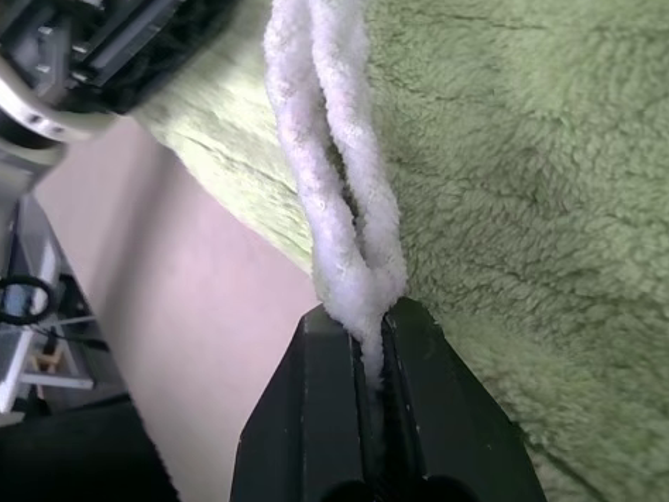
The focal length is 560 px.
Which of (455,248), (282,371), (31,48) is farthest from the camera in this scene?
(31,48)

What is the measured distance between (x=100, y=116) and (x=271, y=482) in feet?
0.677

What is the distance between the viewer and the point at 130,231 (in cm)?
31.8

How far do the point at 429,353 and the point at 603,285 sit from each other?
1.22 inches

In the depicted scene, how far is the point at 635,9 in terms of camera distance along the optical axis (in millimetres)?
90

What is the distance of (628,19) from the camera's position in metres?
0.091

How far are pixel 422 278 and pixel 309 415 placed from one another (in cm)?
4.8

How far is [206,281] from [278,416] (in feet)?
0.587

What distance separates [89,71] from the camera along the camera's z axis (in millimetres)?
193

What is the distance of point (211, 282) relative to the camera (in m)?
0.236

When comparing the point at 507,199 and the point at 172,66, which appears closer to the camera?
the point at 507,199

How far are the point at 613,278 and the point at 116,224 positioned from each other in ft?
1.014

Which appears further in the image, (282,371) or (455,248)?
(455,248)

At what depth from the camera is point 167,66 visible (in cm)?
19.6

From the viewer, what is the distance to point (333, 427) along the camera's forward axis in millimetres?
63

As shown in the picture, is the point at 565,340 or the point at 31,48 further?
the point at 31,48

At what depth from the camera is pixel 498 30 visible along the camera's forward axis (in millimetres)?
105

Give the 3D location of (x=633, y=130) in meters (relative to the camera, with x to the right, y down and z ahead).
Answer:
(0.045, -0.018, 0.087)

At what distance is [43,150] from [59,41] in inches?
2.58

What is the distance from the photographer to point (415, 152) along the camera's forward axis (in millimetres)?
113

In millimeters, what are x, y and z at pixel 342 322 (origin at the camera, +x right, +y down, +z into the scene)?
(1, 10, 77)

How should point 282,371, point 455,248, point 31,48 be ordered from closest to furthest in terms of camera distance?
point 282,371, point 455,248, point 31,48

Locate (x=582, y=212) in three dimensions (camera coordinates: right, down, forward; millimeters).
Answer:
(39, -6, 90)
